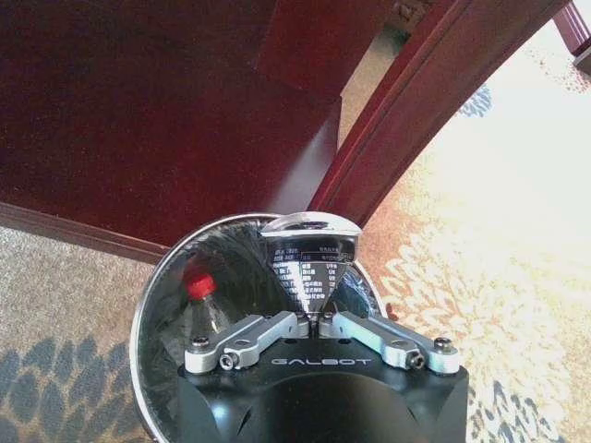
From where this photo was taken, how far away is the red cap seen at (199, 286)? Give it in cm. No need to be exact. I'd estimate 35 centimeters.
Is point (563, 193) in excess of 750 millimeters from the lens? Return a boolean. True
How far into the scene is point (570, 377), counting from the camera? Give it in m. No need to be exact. Somewhere near 0.78 meters.
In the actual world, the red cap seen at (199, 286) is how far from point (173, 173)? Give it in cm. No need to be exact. roughly 29 centimeters
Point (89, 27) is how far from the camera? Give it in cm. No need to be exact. Close to 65 centimeters.
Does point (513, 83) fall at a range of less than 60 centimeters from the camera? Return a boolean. False
